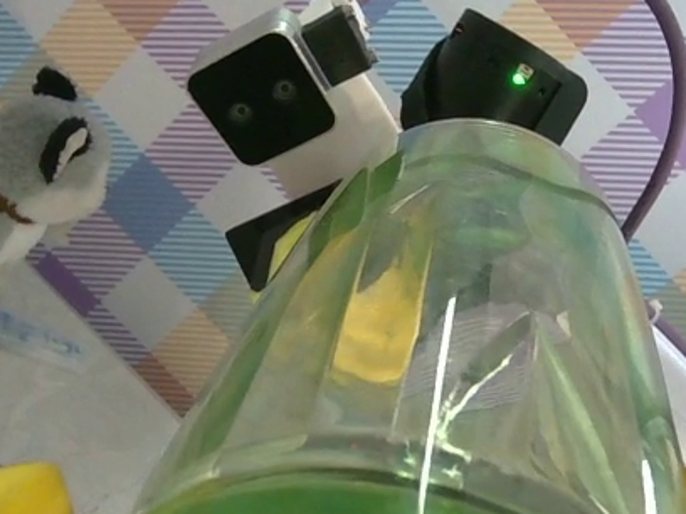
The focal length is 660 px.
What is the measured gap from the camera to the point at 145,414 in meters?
0.724

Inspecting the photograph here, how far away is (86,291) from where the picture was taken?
2.733 ft

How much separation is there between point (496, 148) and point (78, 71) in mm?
749

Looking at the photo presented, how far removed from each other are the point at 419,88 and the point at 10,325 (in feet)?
1.673

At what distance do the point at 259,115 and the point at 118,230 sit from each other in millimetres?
630

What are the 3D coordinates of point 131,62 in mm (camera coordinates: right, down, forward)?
(-245, -226, 770)

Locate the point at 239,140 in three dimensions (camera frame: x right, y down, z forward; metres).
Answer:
(-0.037, -0.042, 0.238)

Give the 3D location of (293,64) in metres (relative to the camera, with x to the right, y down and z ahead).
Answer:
(-0.017, -0.065, 0.221)

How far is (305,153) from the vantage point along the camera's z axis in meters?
0.241

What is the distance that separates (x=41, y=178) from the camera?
54.6cm

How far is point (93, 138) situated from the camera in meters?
0.557

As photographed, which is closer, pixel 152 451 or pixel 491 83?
pixel 491 83

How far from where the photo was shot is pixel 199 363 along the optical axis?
833mm

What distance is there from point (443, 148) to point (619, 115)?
2.106 feet

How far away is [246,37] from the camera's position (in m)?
0.222

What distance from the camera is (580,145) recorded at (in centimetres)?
72.1

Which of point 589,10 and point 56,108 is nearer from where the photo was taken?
point 56,108

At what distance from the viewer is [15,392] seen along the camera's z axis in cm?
60.5

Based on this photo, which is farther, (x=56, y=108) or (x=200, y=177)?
(x=200, y=177)

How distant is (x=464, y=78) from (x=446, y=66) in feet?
0.038

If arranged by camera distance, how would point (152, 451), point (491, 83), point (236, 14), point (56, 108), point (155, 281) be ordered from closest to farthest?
point (491, 83), point (56, 108), point (152, 451), point (236, 14), point (155, 281)

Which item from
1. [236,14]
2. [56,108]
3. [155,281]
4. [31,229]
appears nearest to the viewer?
[56,108]

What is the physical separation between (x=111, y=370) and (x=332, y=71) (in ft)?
1.948
